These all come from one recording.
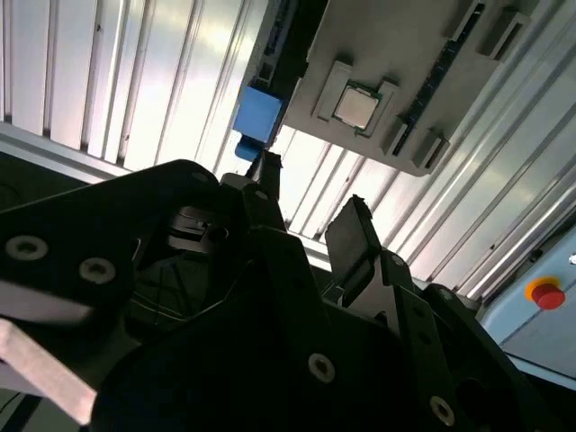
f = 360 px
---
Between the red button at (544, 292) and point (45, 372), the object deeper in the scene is the red button at (544, 292).
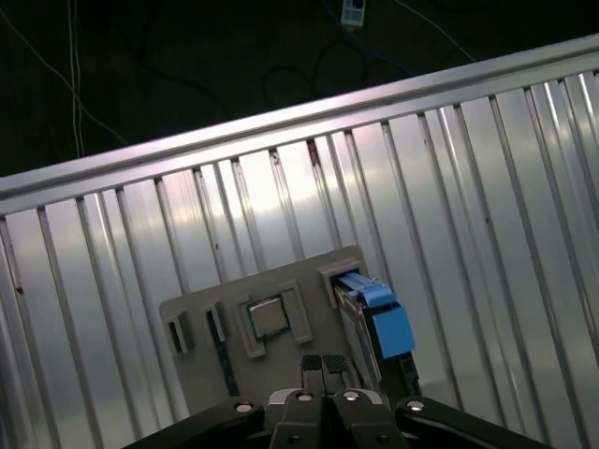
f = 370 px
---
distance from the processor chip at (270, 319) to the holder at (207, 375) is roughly 8.4 cm
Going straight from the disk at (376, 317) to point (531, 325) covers 26.4 cm.
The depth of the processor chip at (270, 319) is 35.6 cm.
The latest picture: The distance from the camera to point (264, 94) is 121.8 cm.
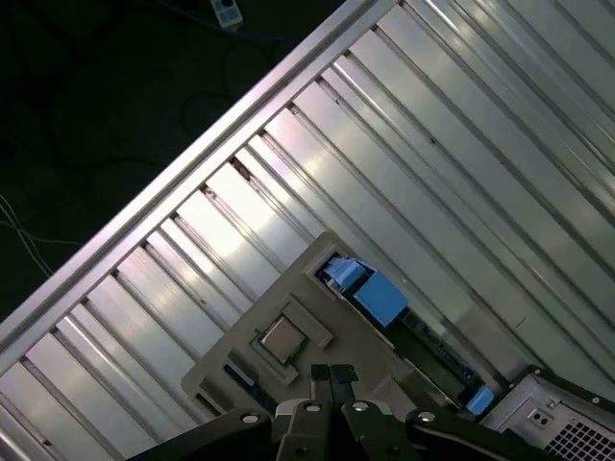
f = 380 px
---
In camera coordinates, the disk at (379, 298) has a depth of 21.9 cm.
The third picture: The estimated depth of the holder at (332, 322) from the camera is 36.7 cm.
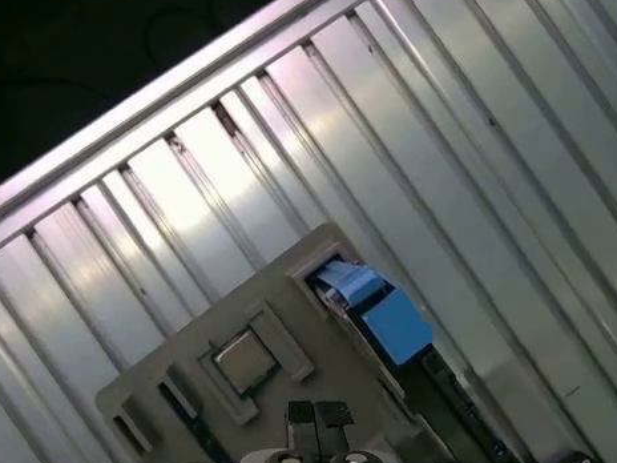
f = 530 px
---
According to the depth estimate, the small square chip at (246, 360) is 35.7 cm from the camera.
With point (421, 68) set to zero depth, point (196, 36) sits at 80.4 cm.
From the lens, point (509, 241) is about 39.5 cm away.
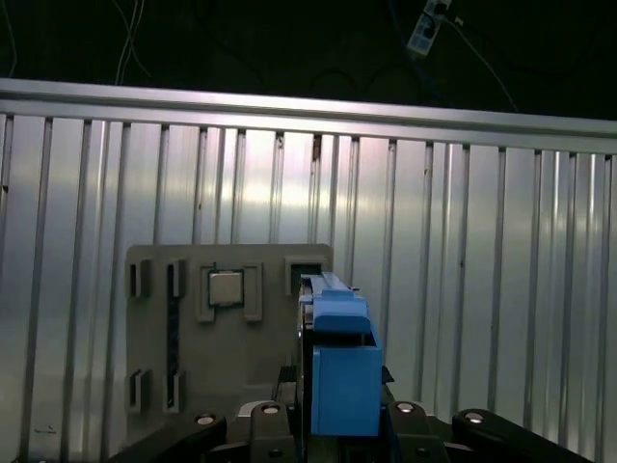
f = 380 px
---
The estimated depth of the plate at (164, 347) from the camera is 38.0 cm.
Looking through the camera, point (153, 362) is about 38.0 cm away.
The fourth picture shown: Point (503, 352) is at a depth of 39.1 cm.
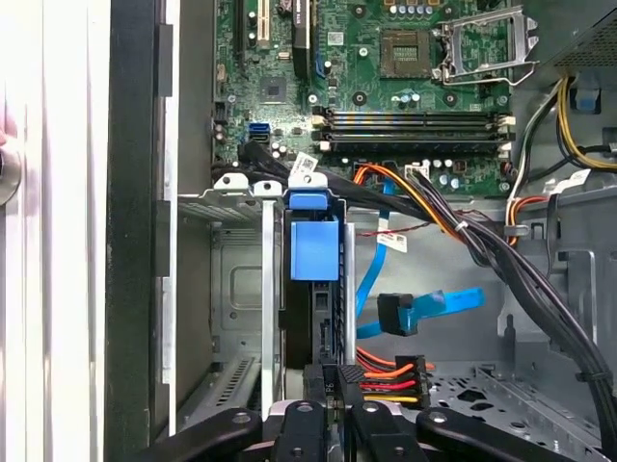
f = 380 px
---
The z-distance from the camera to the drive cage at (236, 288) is 32.2 cm.
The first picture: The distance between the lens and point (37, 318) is 6.0 cm.
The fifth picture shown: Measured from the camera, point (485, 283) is 40.6 cm away.
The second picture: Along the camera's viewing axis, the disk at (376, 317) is 21.8 cm out.
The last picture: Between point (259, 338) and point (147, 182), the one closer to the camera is point (147, 182).
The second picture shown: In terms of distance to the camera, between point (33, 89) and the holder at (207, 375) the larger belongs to point (33, 89).
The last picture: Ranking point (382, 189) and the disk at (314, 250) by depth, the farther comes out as point (382, 189).
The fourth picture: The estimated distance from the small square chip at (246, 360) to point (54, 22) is 112.3 cm.
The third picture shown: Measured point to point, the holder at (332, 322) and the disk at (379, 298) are 15.6 cm apart.
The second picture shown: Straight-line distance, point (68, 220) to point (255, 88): 96.4 cm.
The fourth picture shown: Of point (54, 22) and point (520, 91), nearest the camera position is point (520, 91).
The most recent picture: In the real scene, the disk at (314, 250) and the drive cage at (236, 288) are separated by 17.0 cm, point to point.
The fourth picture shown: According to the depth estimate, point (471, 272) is 39.2 cm from the camera.
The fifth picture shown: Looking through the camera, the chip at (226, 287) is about 37.7 cm away.
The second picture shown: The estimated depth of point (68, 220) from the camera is 37.0 cm.
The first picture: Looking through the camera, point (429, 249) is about 43.4 cm away.
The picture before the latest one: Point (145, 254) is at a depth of 38.3 cm.
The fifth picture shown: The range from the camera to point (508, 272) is 40.7 cm.
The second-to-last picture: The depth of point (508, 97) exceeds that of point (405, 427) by 117.1 cm.
